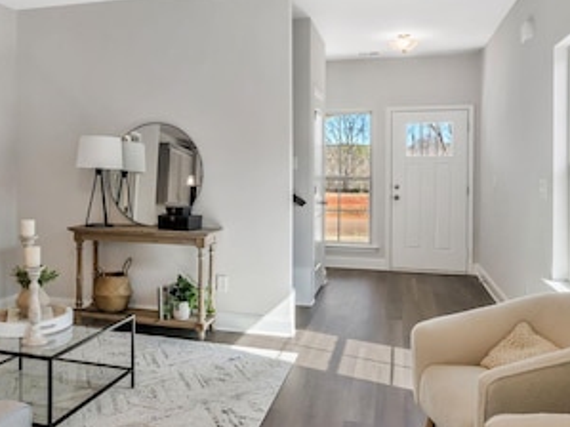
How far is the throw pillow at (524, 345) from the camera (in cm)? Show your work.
Edge pixels: (480, 365), (554, 343)
Real span ≈ 30.1 cm
Span in the image = √((554 - 480)² + (365 - 343)²) = 77 px
Focal length ≈ 540 px
Depth = focal length × real span / span in the image = 540 × 30.1 / 77 = 211.1 cm
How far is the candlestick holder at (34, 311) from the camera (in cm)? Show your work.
Edge pixels: (34, 266), (34, 347)
Real span ≈ 38.5 cm
Span in the image = 347 - 266 = 81 px
Depth = focal length × real span / span in the image = 540 × 38.5 / 81 = 256.7 cm
